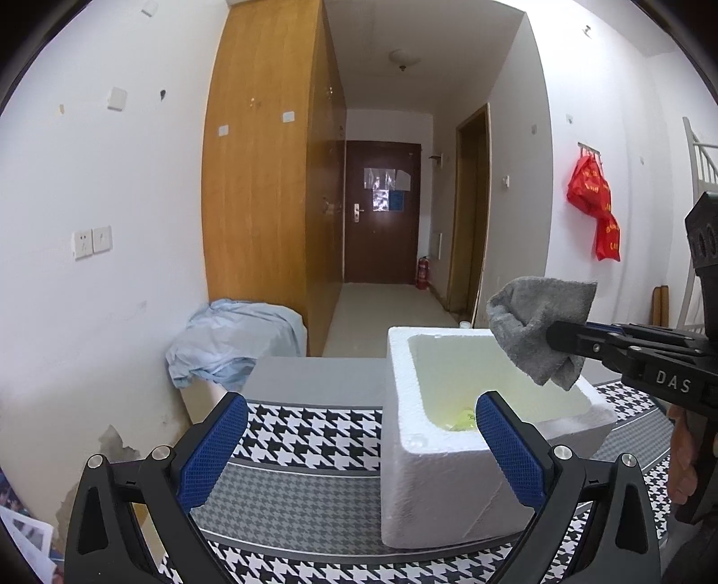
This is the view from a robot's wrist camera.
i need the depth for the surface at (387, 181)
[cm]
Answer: Approximately 348.9 centimetres
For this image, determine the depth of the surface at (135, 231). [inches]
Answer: Approximately 30.1 inches
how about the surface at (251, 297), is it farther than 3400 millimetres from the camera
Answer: No
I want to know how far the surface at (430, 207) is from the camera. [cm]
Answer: Approximately 361.0 centimetres
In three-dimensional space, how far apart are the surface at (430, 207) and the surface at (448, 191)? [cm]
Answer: Approximately 80.3 centimetres
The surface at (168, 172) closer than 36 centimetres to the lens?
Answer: No
